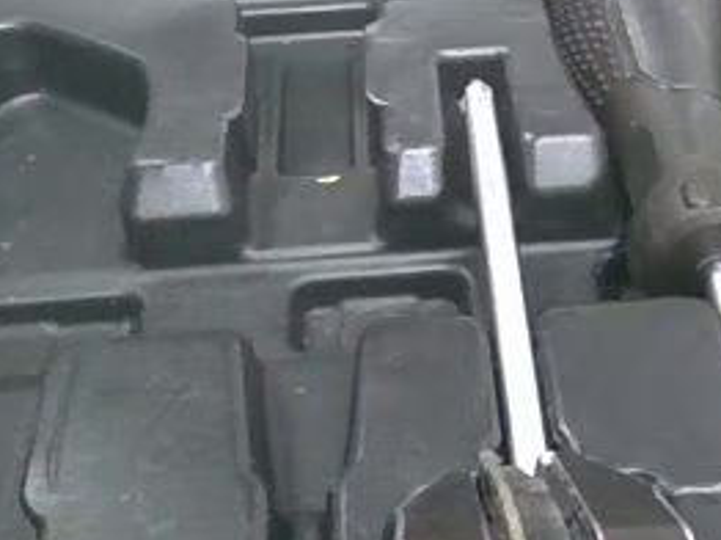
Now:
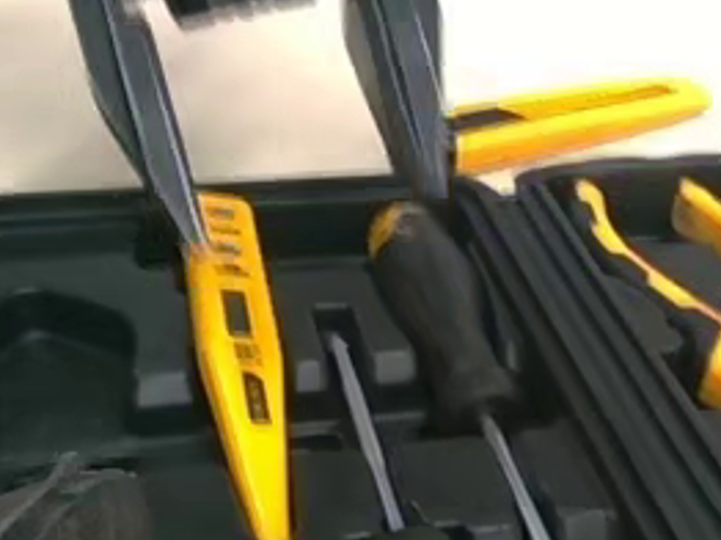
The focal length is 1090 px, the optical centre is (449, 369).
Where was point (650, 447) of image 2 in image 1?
out of view
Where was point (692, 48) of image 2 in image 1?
out of view
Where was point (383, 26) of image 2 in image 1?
out of view
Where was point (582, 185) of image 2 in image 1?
out of view
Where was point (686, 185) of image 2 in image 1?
out of view
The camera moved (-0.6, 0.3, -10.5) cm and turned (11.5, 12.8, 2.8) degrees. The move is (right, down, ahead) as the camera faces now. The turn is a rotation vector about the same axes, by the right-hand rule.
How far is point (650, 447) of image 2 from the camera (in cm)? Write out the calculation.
Same point in image 1: out of view, so can't triangulate
Estimated depth ≈ 22.7 cm
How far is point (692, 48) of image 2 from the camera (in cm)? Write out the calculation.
Same point in image 1: out of view, so can't triangulate
Estimated depth ≈ 48.6 cm
